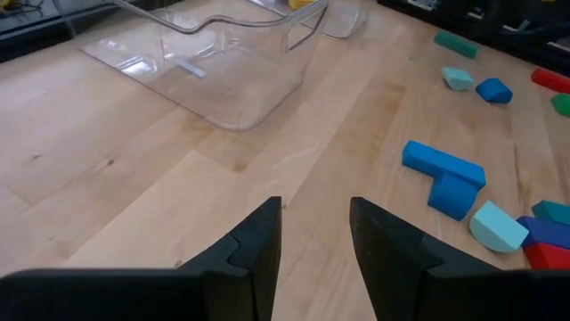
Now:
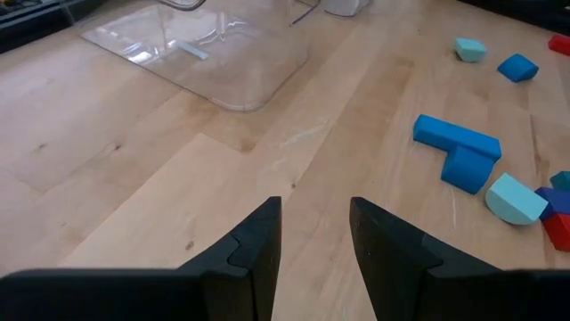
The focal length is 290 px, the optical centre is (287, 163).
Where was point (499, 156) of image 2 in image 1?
[483, 184]
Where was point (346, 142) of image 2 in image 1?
[336, 164]
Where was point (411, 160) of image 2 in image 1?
[399, 185]
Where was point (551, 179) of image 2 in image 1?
[533, 208]
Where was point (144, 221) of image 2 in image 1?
[134, 238]
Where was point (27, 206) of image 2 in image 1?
[15, 219]
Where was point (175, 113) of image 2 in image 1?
[171, 130]
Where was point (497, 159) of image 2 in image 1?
[481, 187]
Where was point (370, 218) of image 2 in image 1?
on the gripper
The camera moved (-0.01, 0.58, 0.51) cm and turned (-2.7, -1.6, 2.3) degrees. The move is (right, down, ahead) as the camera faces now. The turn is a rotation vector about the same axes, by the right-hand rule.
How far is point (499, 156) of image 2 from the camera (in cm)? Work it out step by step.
In image 1: (483, 184)
Lens distortion: small
With the camera's turn undone = (483, 184) rotated by (2.7, 1.6, -2.3) degrees = (495, 162)
Disparity in y = 162 - 156 = 6 px, too small to triangulate
Depth by eye ≈ 25.3 cm
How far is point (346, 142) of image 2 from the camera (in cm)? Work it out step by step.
In image 1: (336, 164)
Lens distortion: small
With the camera's turn undone = (336, 164) rotated by (2.7, 1.6, -2.3) degrees = (344, 148)
Disparity in y = 148 - 142 = 6 px, too small to triangulate
Depth by eye ≈ 25.7 cm
